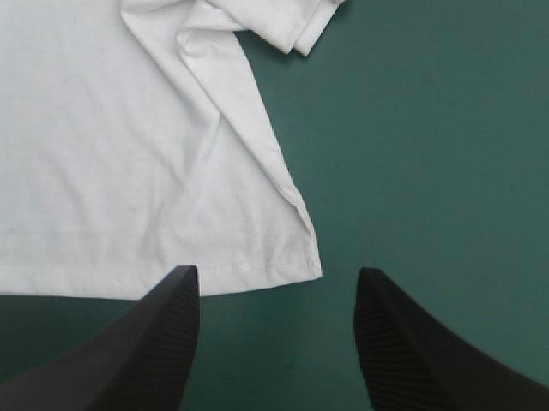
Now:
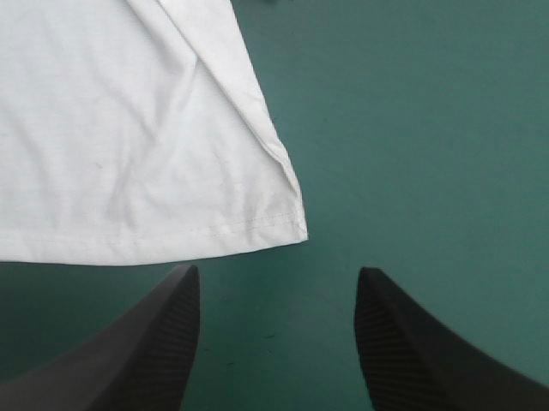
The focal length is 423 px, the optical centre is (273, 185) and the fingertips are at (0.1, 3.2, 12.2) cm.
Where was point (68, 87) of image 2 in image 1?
[106, 140]
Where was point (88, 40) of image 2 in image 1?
[125, 100]
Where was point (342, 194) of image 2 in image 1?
[353, 235]
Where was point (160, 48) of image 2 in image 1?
[188, 106]
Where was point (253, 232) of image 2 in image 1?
[272, 269]
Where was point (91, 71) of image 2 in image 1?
[127, 126]
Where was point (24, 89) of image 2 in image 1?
[68, 142]
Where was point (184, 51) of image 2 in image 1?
[209, 109]
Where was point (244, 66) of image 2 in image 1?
[262, 121]
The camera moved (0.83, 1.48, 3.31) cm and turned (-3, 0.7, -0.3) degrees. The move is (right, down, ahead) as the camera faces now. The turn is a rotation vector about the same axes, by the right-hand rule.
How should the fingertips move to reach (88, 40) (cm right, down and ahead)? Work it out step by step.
Same point in image 1: (125, 100)
Lens distortion: small
Corrected for the turn = (125, 100) rotated by (3, -0.7, 0.3) degrees = (118, 75)
Parallax in y = 75 - 40 = 35 px
Pixels from centre = 75 - 185 = -110 px
Depth = (focal length * move down - pixels from centre * move ahead) / parallax = (423 * 1.48 - (-110) * 3.31) / 35 = (626.04 - (-364.1)) / 35 = 990.14 / 35 = 28.3 cm
Right of the camera ~ -12.2 cm
Down from the camera ~ -9.6 cm
From the fingertips = (right, down, depth) - fingertips = (-12.2, -9.6, 28.3) - (0.1, 3.2, 12.2) = (-12.3, -12.8, 16.1) cm
If I closed now, would that point be between the fingertips? no
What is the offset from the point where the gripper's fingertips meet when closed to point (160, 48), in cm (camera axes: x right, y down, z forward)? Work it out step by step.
Same point in image 1: (188, 106)
Lens distortion: small
Corrected for the turn = (188, 106) rotated by (3, -0.7, 0.3) degrees = (182, 82)
Parallax in y = 82 - 48 = 34 px
Pixels from centre = 82 - 185 = -103 px
Depth = (focal length * move down - pixels from centre * move ahead) / parallax = (423 * 1.48 - (-103) * 3.31) / 34 = (626.04 - (-340.93)) / 34 = 966.97 / 34 = 28.4 cm
Right of the camera = (x - centre x) * depth / focal length = (160 - 273) * 28.4 / 423 = -7.6 cm
Down from the camera = (y - centre y) * depth / focal length = (48 - 185) * 28.4 / 423 = -9.2 cm
From the fingertips = (right, down, depth) - fingertips = (-7.6, -9.2, 28.4) - (0.1, 3.2, 12.2) = (-7.7, -12.4, 16.2) cm
If I closed now, would that point be between the fingertips? no
